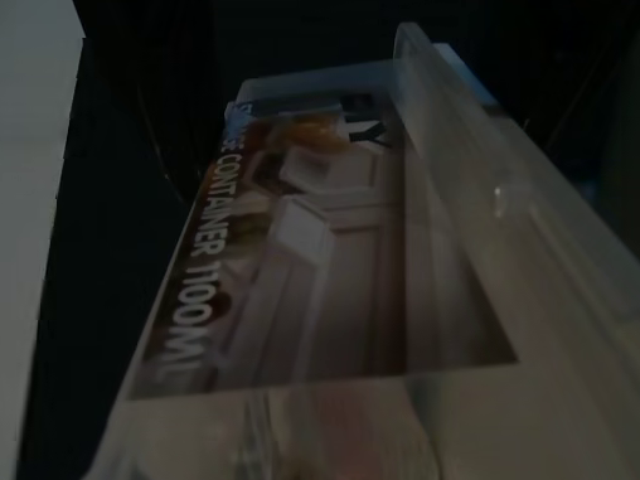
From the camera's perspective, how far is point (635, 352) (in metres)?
0.062

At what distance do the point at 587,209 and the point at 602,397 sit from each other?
25mm

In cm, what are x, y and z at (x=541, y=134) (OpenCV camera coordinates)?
(3.3, -1.6, 7.9)

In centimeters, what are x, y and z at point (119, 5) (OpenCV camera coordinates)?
(-2.6, -3.0, 6.6)

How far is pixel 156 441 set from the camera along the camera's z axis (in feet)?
0.237

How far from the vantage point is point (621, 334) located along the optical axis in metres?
0.064

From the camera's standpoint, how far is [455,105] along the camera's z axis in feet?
0.276

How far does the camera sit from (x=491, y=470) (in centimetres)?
7.3

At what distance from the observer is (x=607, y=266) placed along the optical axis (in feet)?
0.218

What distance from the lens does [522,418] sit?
0.249 ft

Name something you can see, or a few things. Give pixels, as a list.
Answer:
- clear plastic container (400,337)

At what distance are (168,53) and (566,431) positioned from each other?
0.258ft

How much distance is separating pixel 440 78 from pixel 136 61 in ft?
0.163

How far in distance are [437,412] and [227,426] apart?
0.032 m

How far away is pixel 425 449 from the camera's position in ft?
0.246
